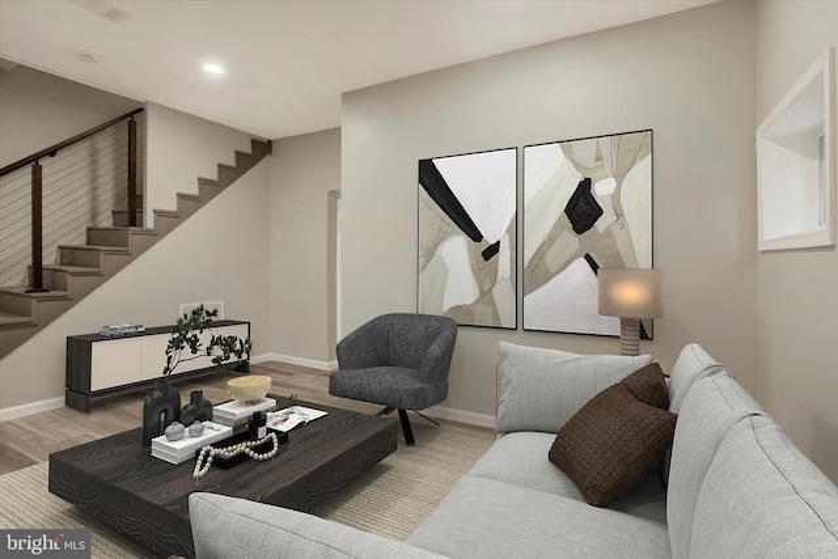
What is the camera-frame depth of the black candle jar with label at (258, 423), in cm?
209.0
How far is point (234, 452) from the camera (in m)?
1.91
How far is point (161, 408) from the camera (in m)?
2.09
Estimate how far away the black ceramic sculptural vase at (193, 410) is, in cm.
214.8
